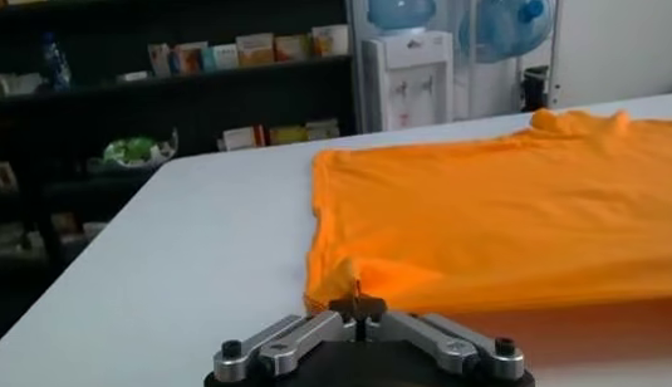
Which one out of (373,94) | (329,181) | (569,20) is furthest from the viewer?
(569,20)

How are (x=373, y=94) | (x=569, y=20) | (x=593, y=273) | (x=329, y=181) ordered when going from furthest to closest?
(x=569, y=20) → (x=373, y=94) → (x=329, y=181) → (x=593, y=273)

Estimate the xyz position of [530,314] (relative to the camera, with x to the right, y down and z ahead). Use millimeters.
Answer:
(131, 82, 275)

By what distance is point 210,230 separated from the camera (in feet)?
1.474

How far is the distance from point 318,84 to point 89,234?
1263 mm

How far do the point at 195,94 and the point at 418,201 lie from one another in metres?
1.673

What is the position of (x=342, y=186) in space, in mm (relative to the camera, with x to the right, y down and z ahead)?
(8, -8, 511)

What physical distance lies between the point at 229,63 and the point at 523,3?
117.0cm

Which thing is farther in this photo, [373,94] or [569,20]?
[569,20]

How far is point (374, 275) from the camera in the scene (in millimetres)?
289

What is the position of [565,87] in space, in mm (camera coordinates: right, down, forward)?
(1148, -529, 2064)

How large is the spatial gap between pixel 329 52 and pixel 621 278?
154.9cm

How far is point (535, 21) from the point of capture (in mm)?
1479

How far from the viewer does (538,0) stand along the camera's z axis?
4.675ft

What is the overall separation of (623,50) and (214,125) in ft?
6.611

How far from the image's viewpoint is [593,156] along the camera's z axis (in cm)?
50.9

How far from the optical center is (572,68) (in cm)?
202.8

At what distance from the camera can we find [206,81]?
1.867m

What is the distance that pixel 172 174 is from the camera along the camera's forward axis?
64.9 centimetres

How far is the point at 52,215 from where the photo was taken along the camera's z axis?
1.989 m

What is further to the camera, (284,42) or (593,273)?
(284,42)

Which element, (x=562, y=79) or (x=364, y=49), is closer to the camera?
(x=364, y=49)

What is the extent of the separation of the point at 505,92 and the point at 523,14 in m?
0.616
